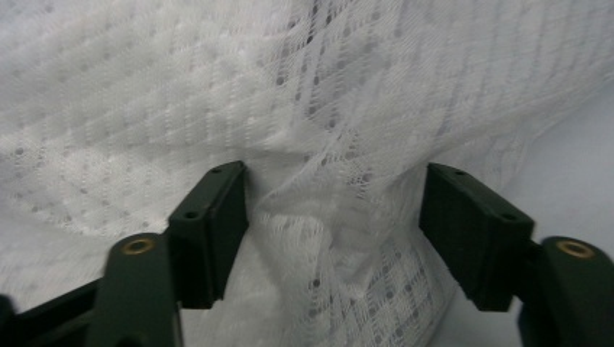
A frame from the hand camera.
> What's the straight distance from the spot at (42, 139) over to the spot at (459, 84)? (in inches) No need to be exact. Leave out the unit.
7
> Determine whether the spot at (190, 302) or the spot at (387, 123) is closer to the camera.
spot at (190, 302)
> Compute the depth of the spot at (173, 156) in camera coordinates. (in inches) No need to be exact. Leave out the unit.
5
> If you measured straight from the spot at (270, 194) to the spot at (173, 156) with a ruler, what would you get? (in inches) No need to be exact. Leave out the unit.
2
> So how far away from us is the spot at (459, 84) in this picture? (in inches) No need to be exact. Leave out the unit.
4
